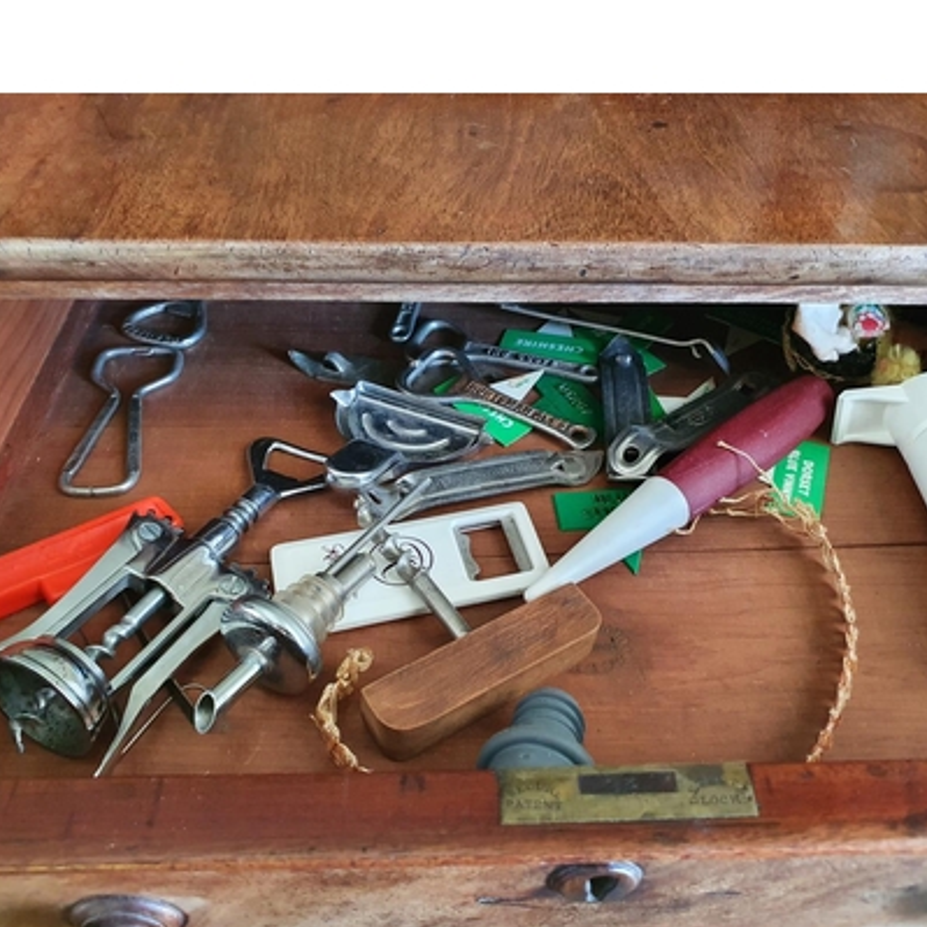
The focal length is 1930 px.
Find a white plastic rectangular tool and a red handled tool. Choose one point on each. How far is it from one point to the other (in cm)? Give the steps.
White plastic rectangular tool: pixel (433, 558), depth ≈ 85.5 cm
Red handled tool: pixel (698, 479), depth ≈ 86.1 cm
Difference in the image plane ≈ 12.3 cm
Depth difference = 86.1 − 85.5 = 0.6 cm
Total distance = √(difference in the image plane² + depth difference²) = √(12.3² + 0.6²) = 12.3 cm
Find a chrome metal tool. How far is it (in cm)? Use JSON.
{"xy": [477, 482], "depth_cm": 88.5}
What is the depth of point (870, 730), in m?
0.793
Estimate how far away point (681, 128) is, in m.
0.877
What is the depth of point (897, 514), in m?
0.883
